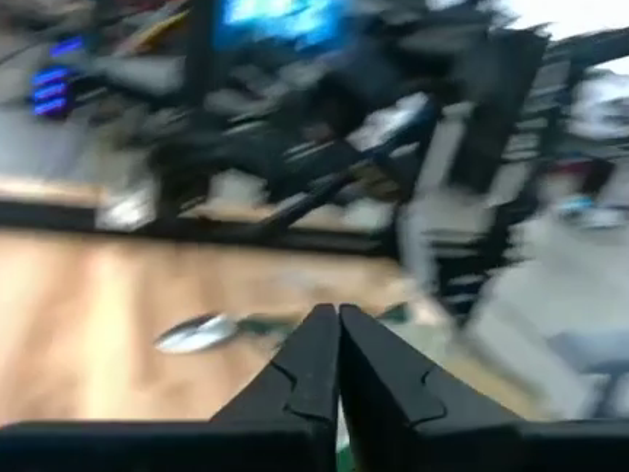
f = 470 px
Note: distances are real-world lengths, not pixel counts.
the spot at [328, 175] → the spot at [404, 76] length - 4.0 in
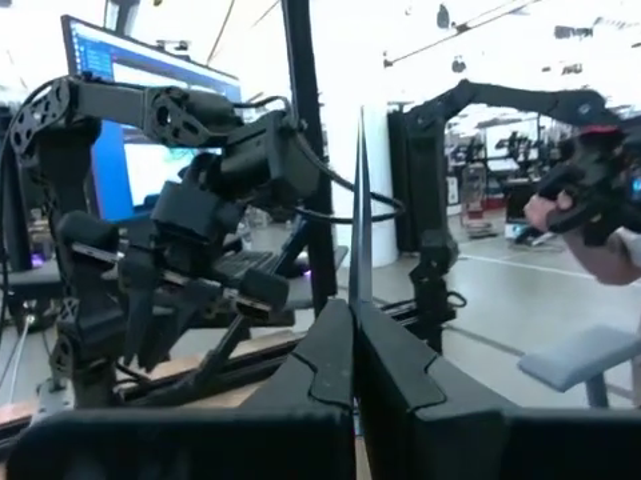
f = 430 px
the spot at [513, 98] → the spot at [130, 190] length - 29.6 in
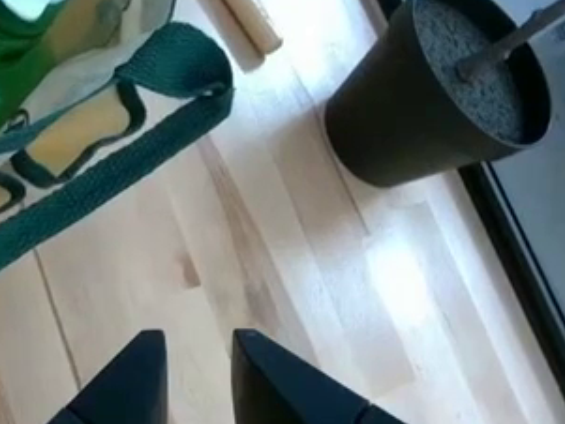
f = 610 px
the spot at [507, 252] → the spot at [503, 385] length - 4.2 in
